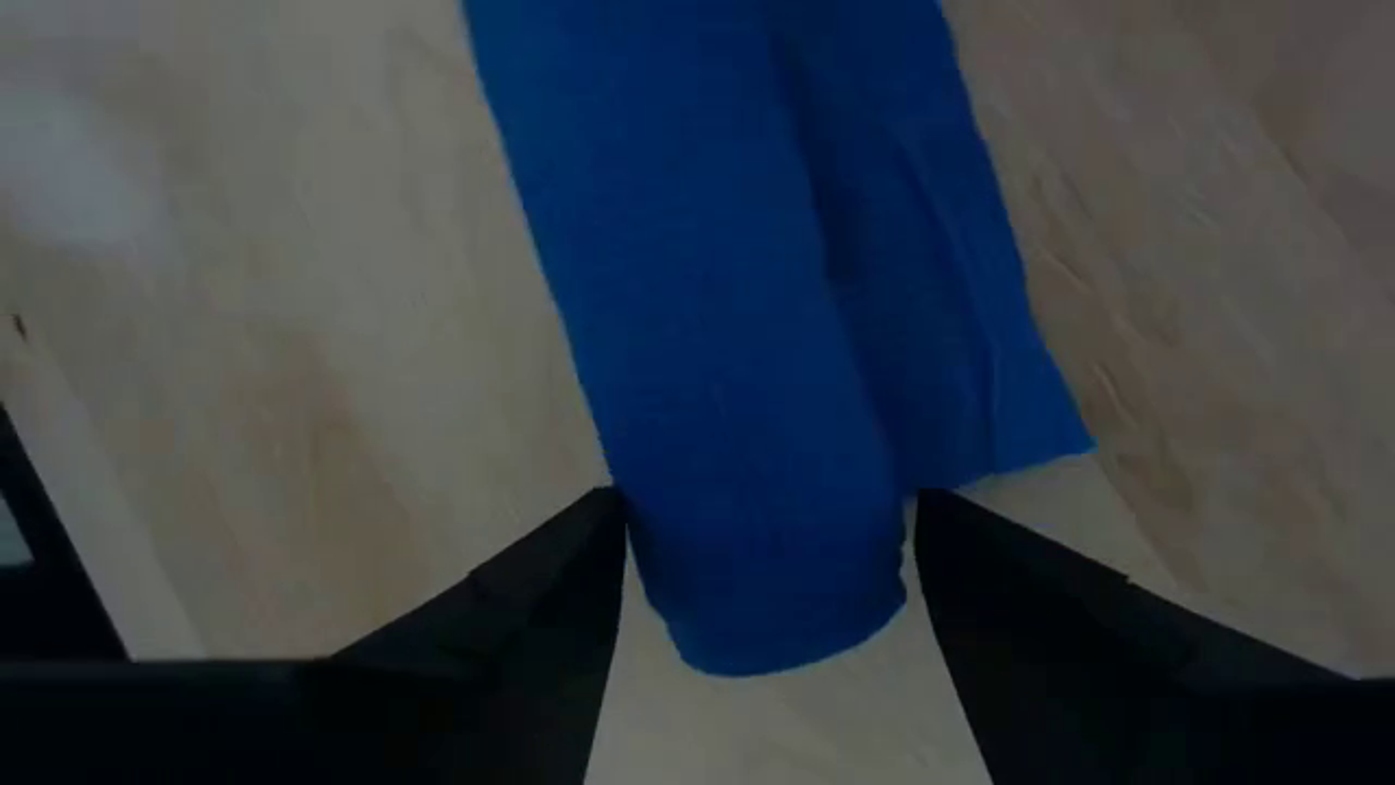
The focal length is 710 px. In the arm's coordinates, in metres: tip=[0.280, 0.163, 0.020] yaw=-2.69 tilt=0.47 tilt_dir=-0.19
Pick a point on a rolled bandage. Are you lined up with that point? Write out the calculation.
Rolled bandage: pixel (761, 589)
Spot straight below the gripper: (772, 516)
Error right in the image ≈ 0.003 m
Error up in the image ≈ -0.006 m
Image right, in the arm's axes = (cos(yaw), sin(yaw)) = (cos(-2.69), sin(-2.69)) = (-0.900, -0.436)
Image up, in the arm's axes = (-sin(yaw), cos(yaw)) = (0.436, -0.900)
Move = error right × image right + error up × image up = 0.003 × (-0.900, -0.436) + (-0.006) × (0.436, -0.900) = (-0.005, 0.004) m
Target = tip + move = (0.280, 0.163) + (-0.005, 0.004) = (0.275, 0.167) m
Distance to move = √((-0.005)² + 0.004²) = 0.006 m
Lined up (within 0.02 m)? 0.006 < 0.02, so yes
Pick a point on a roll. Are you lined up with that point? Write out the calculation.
Roll: pixel (750, 393)
Spot straight below the gripper: (772, 516)
Error right in the image ≈ 0.002 m
Error up in the image ≈ 0.020 m
Image right, in the arm's axes = (cos(yaw), sin(yaw)) = (cos(-2.69), sin(-2.69)) = (-0.900, -0.436)
Image up, in the arm's axes = (-sin(yaw), cos(yaw)) = (0.436, -0.900)
Move = error right × image right + error up × image up = 0.002 × (-0.900, -0.436) + 0.020 × (0.436, -0.900) = (0.007, -0.019) m
Target = tip + move = (0.280, 0.163) + (0.007, -0.019) = (0.287, 0.144) m
Distance to move = √(0.007² + (-0.019)²) = 0.02025 m
Lined up (within 0.02 m)? 0.02025 ≥ 0.02, so no
